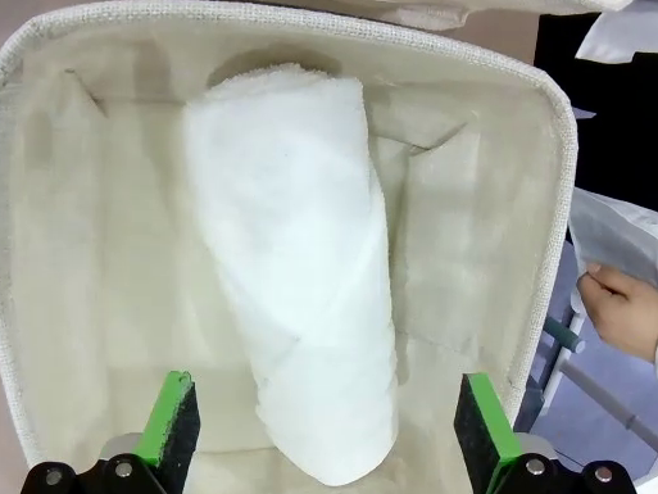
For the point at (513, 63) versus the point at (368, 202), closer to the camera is the point at (513, 63).
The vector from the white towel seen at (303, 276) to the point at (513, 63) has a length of 0.12 m.
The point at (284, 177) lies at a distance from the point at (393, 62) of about 0.06 m.
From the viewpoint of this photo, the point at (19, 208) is 0.14 m away.
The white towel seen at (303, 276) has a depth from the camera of 0.20 m.
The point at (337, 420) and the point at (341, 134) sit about 0.14 m from each other.
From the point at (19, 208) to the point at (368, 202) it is 0.14 m.
